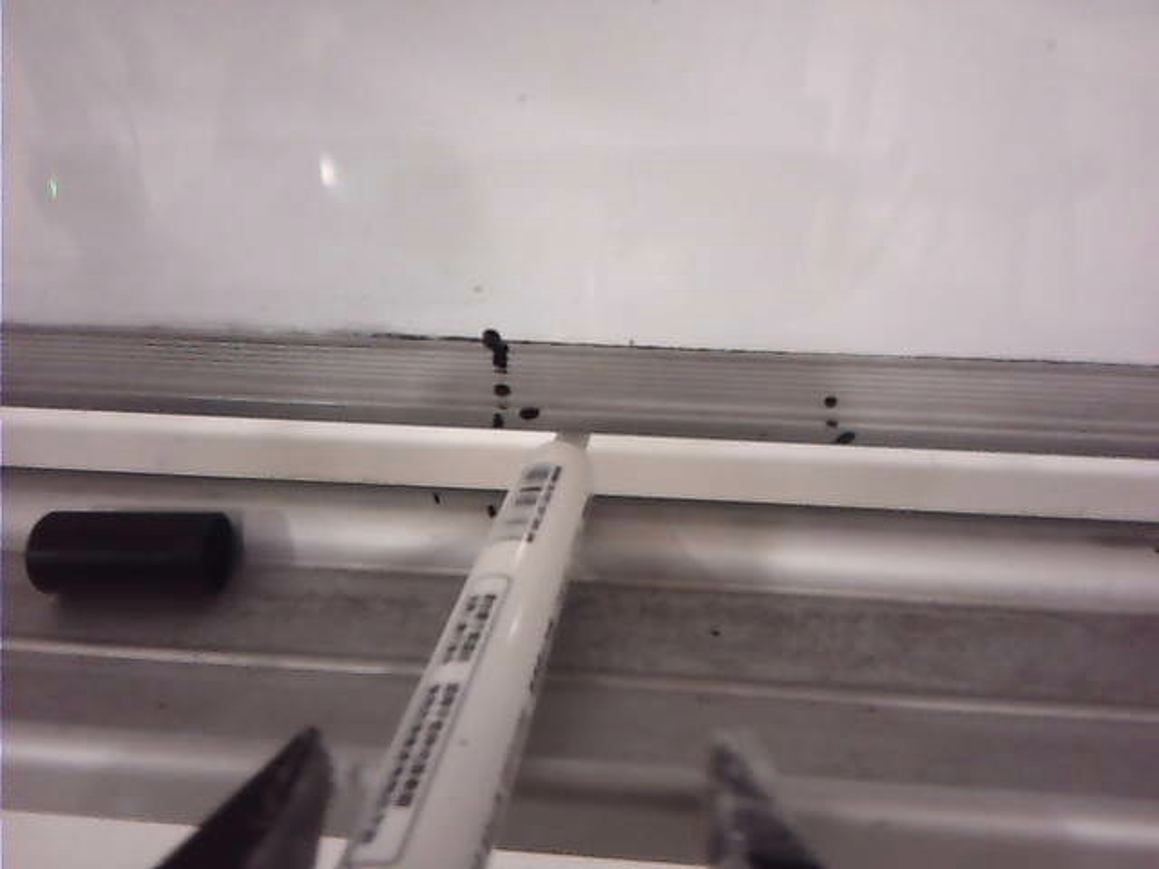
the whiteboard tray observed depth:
5.7 inches.
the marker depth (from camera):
4.0 inches.
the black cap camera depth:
5.8 inches.
